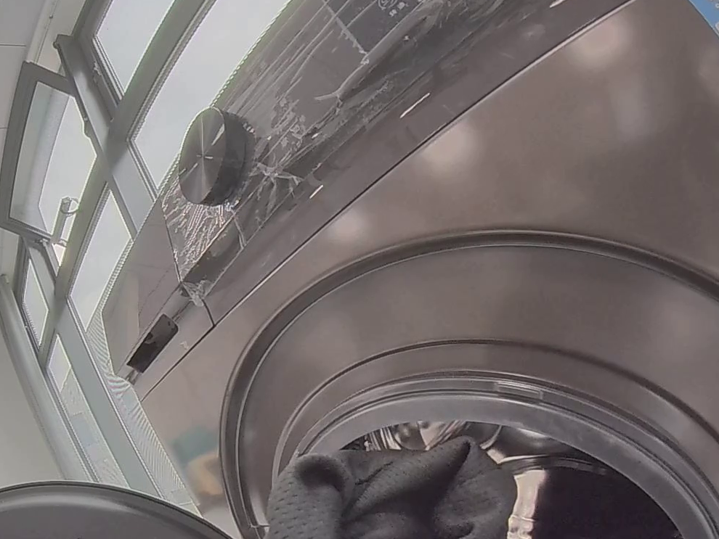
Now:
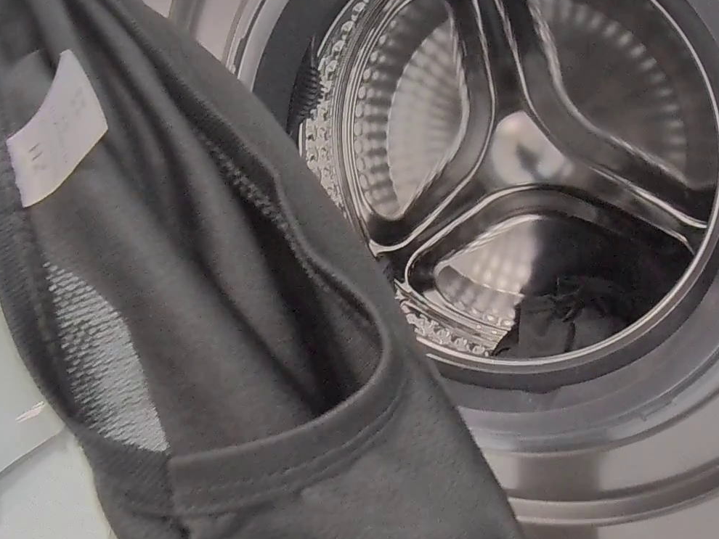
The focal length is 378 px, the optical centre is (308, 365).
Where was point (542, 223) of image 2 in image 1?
[554, 475]
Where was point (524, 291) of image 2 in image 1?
[539, 524]
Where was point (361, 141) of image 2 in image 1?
hidden
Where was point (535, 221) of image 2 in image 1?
[548, 473]
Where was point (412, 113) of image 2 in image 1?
hidden
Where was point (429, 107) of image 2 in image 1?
hidden
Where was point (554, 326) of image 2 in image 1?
out of view
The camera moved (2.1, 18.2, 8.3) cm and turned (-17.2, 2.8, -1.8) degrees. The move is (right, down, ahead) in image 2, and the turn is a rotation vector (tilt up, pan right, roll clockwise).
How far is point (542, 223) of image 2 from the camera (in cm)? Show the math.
Match in image 1: (554, 475)
Lens distortion: too large to triangulate
Depth ≈ 38.0 cm
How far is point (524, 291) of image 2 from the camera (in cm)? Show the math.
Match in image 1: (539, 524)
Lens distortion: too large to triangulate
Depth ≈ 43.9 cm
